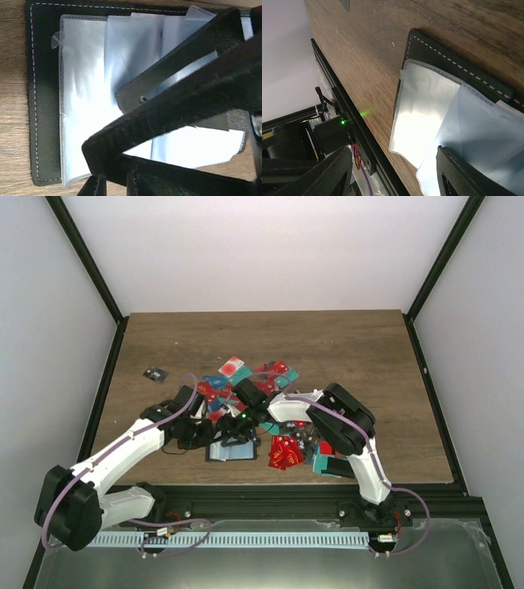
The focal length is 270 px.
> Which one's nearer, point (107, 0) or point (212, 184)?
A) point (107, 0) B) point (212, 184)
B
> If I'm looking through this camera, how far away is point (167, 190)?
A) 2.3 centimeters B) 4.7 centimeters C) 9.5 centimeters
C
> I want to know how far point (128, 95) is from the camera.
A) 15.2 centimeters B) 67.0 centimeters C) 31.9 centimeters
A
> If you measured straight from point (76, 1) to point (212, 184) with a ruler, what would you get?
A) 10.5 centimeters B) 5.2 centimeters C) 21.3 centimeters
A
